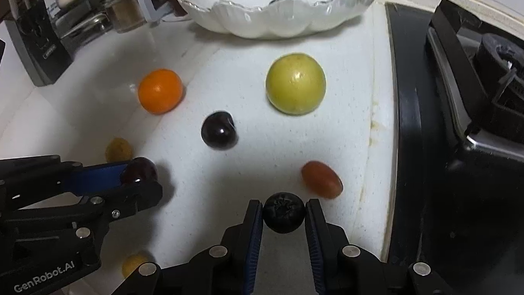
In reality, the larger of the blueberry near <283, 210> and the yellow-green fruit near <296, 79> is the yellow-green fruit.
Vertical direction of the bowl near <283, 8> from the yellow-green fruit near <296, 79> in the frame: up
Pushing the bowl near <283, 8> to the blueberry near <283, 210> moves it, in depth from the camera, closer
Sliding the blueberry near <283, 210> over to the bowl near <283, 8> would move it in the image in this vertical direction: up.
